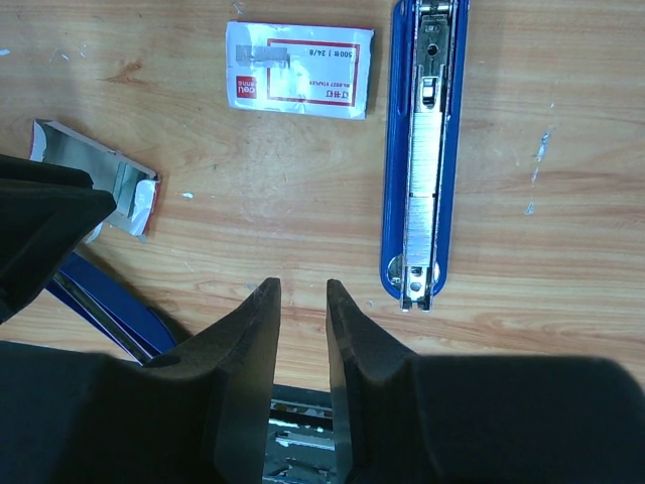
The distance from the white carton at x=299, y=69 to the open blue stapler at x=423, y=151 is 6.9 cm.
Depth comparison of the surface at x=629, y=62 and the surface at x=222, y=454: the farther is the surface at x=629, y=62.
Going straight from the surface at x=629, y=62 to the surface at x=222, y=454 covers 21.7 cm.
Relative to the camera, the white carton at x=299, y=69 sits at a depth of 18.2 cm.
Measured from the camera, the open blue stapler at x=423, y=151 is 17.2 cm away.
Of the surface at x=125, y=246 and the surface at x=401, y=109, the one nearer the lens is the surface at x=401, y=109.
The surface at x=50, y=159 appears at a camera distance of 22.9 cm.
